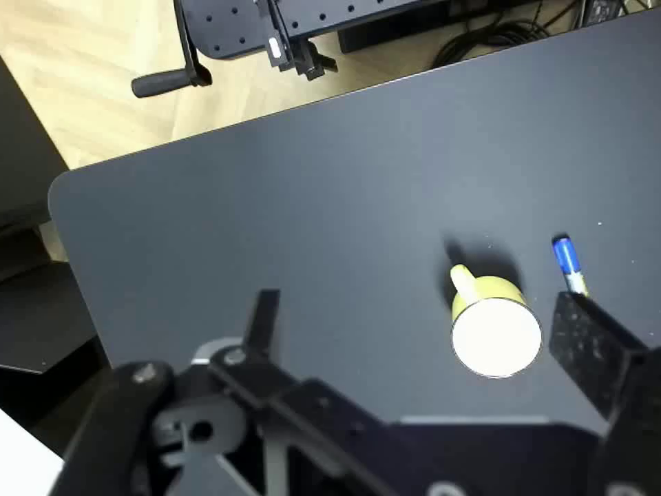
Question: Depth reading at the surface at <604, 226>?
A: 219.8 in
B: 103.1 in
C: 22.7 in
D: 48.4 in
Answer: C

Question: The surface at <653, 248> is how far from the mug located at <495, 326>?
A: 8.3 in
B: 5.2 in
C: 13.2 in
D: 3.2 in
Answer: A

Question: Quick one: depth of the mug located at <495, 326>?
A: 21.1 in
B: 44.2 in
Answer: A

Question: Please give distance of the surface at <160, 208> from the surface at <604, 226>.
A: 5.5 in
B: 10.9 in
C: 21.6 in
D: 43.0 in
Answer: C

